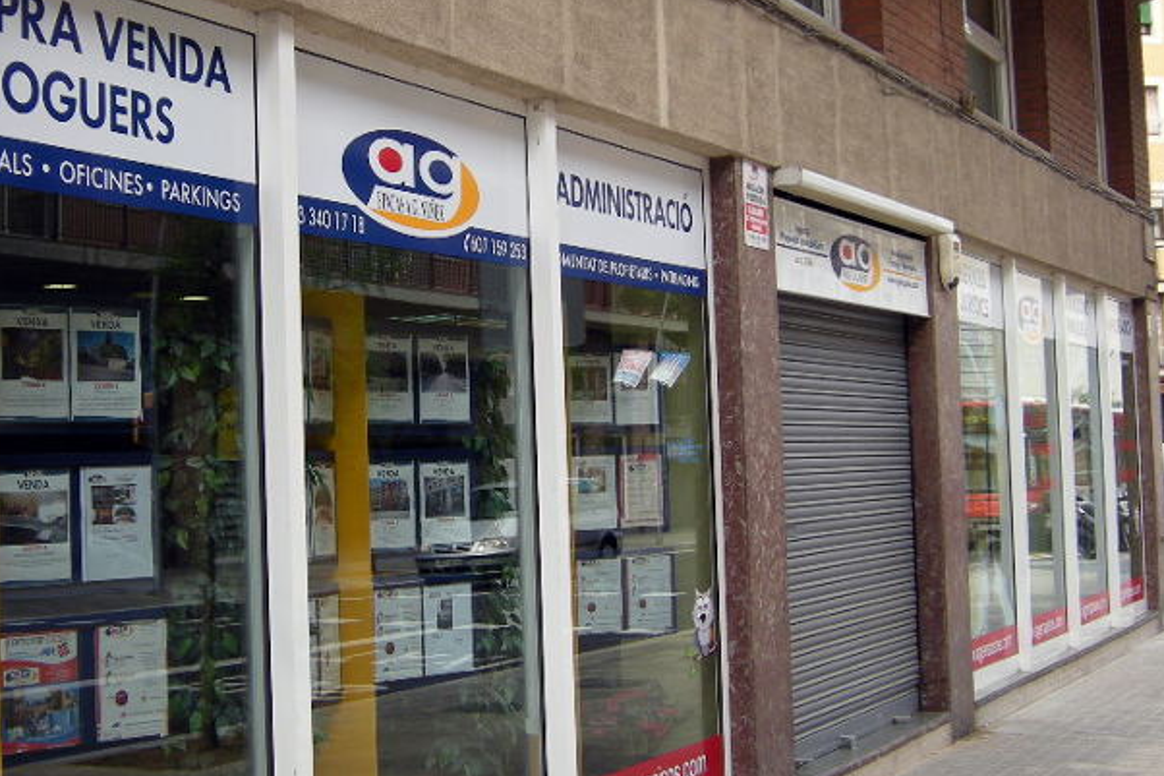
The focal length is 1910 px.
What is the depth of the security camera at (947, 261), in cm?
1022.9
